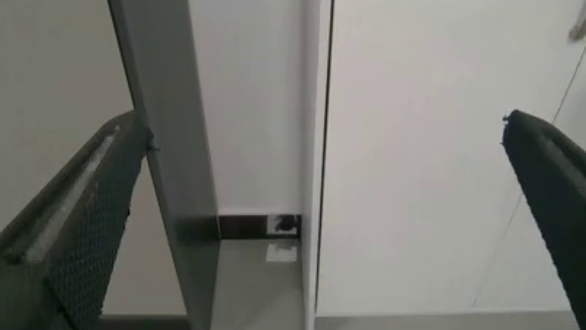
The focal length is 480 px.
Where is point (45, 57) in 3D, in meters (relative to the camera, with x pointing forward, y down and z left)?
(0.397, -0.092, 0.212)

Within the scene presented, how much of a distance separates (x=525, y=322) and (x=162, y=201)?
2.156ft

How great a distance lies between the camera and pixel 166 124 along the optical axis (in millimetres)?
519

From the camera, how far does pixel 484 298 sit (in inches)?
27.42

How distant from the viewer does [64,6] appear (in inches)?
14.48

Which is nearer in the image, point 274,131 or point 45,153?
point 45,153

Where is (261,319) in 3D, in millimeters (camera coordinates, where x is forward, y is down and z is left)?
(830, 266, 57)

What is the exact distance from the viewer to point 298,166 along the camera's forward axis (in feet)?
2.727

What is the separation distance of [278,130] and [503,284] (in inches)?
15.94

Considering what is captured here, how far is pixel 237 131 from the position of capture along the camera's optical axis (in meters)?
0.779

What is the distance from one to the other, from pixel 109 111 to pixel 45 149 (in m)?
0.087

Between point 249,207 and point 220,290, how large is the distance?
0.518ft

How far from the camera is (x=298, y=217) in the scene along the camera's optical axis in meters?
0.923

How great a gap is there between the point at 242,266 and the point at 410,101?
54.8 centimetres

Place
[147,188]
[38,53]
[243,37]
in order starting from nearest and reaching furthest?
1. [38,53]
2. [147,188]
3. [243,37]

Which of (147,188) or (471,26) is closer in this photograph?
(471,26)

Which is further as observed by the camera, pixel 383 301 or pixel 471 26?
pixel 383 301

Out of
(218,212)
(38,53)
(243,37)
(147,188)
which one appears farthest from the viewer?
(218,212)

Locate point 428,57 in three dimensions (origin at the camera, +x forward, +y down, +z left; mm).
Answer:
(419, -96, -120)

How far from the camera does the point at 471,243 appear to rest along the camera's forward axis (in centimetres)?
60.0

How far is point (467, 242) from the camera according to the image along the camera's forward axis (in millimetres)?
597

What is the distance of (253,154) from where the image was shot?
81.3 cm

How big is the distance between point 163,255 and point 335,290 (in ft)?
0.780
